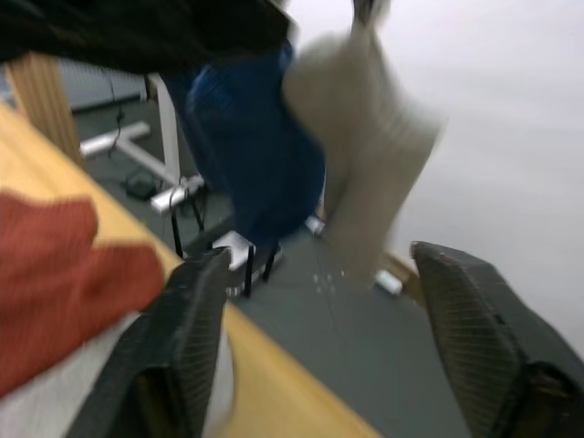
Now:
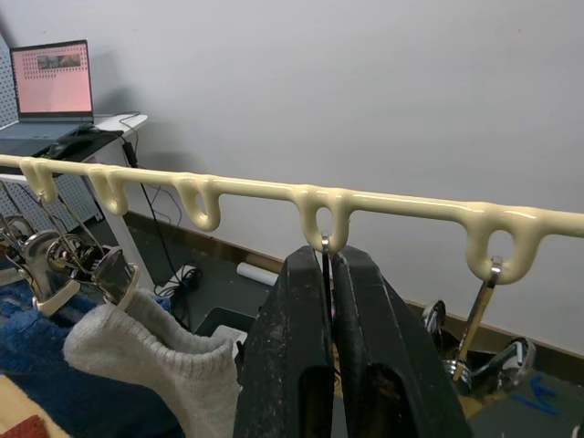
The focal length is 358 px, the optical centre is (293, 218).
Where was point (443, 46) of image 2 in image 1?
out of view
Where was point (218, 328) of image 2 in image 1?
[229, 234]
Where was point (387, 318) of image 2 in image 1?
on the gripper
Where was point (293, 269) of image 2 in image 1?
on the gripper
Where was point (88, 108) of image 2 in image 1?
out of view
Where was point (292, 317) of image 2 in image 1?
on the gripper
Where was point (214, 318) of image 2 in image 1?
[228, 225]
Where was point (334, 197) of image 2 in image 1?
moved
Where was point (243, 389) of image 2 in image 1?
on the gripper
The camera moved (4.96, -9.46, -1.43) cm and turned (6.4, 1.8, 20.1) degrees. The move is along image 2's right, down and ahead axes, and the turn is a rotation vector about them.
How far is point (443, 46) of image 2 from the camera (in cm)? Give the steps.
In image 1: out of view, so can't triangulate
Depth ≈ 59.8 cm
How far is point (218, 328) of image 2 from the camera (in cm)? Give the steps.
In image 1: (229, 234)
Lens distortion: small
Corrected for the turn = (229, 234) rotated by (-6.4, -1.8, -20.1) degrees = (233, 297)
Disparity in y = 297 − 328 = -31 px
Pixels from centre = 297 − 218 = 79 px
Depth = (focal length × move down − pixels from centre × move ahead) / disparity = (358 × (-9.46) − 79 × (-1.43)) / (-31) = (-3386.68 − (-112.97)) / (-31) = -3273.71 / (-31) = 105.6 cm
